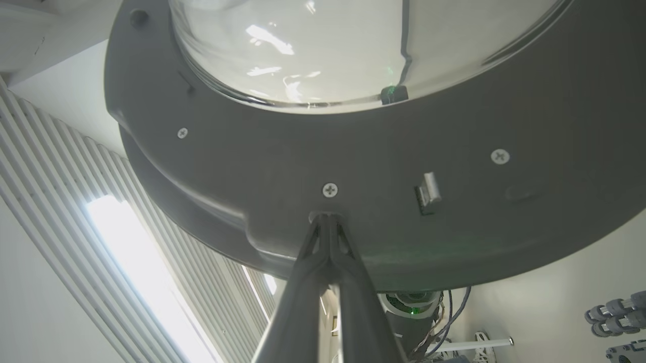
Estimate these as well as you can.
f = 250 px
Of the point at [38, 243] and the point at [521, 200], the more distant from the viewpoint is the point at [38, 243].
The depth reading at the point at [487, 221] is 103 millimeters.
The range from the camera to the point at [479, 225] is 103 millimeters.
